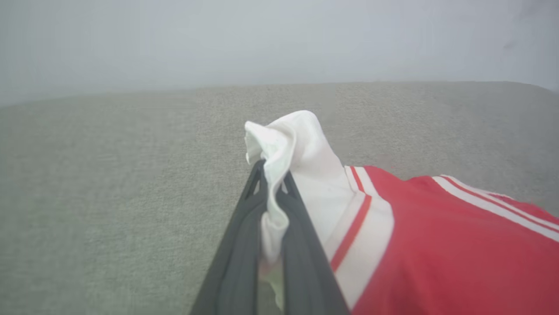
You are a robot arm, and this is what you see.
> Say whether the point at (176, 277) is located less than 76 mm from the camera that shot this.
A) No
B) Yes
A
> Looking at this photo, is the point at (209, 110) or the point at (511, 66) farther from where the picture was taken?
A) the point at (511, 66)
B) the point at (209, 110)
A
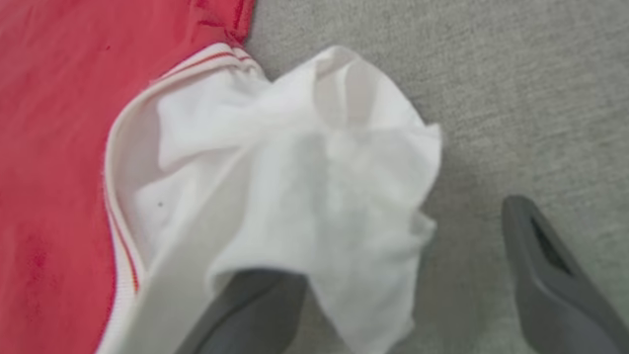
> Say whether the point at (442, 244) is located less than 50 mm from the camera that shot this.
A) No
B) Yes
A
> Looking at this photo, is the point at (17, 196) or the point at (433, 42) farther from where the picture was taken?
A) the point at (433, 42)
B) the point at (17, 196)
B
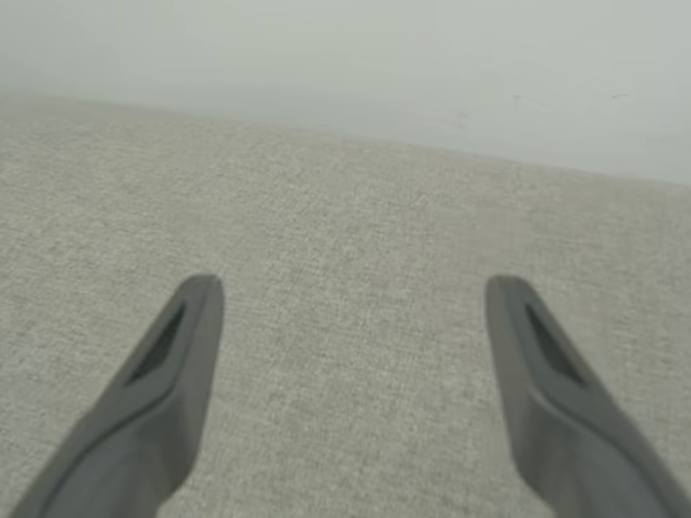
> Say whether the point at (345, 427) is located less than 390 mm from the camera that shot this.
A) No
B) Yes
B
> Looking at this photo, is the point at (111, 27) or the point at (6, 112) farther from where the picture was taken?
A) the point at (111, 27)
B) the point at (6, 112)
A
